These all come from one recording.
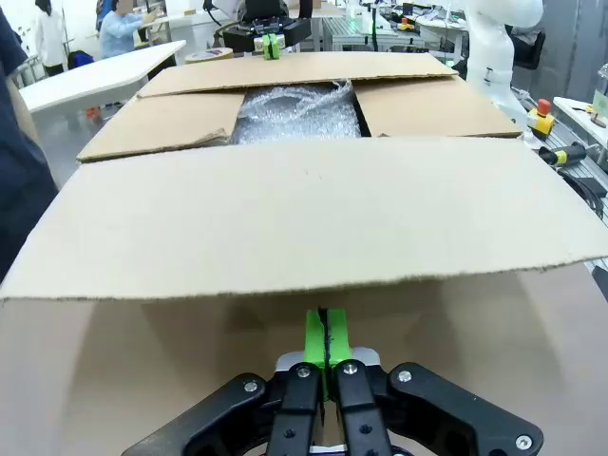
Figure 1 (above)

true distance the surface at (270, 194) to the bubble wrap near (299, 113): 0.151 metres
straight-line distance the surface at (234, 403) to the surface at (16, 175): 0.525 metres
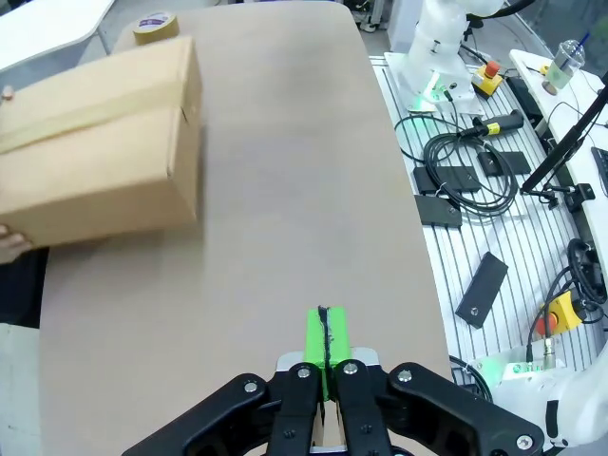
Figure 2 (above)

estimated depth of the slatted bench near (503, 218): 0.676 metres
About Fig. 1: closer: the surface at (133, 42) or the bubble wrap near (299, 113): the bubble wrap near (299, 113)
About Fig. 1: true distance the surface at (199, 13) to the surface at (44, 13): 2.404 metres
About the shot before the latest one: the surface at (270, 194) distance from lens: 0.170 metres
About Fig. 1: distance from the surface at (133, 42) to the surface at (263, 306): 3.776 metres
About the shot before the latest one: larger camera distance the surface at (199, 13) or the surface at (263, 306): the surface at (199, 13)
